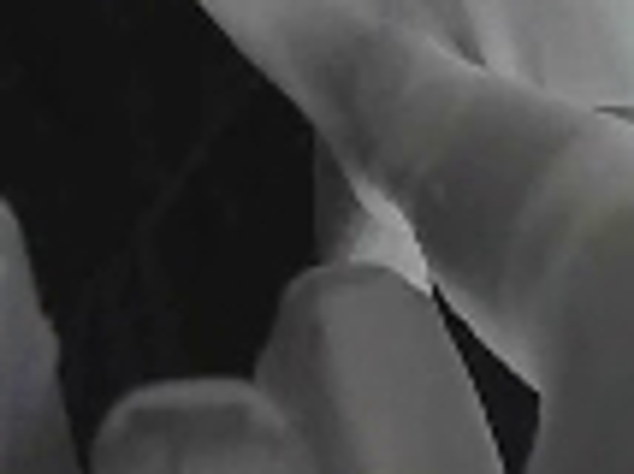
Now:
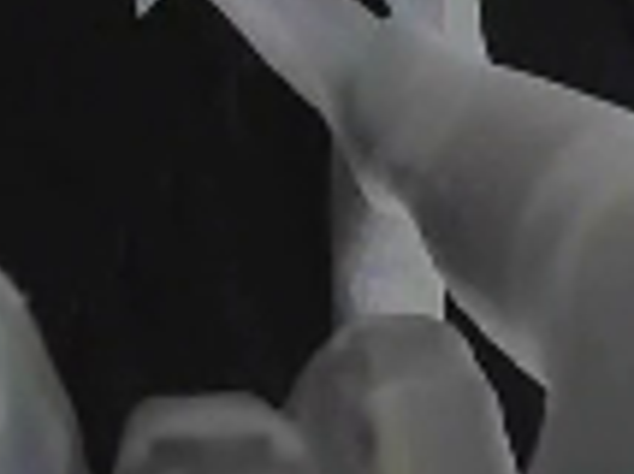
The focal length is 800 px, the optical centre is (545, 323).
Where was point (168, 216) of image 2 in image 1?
[82, 366]
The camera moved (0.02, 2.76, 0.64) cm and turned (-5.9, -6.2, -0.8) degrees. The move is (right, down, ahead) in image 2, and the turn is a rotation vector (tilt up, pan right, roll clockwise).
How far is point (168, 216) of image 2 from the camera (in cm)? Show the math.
Match in image 1: (82, 366)
Lens distortion: too large to triangulate
Estimated depth ≈ 53.3 cm
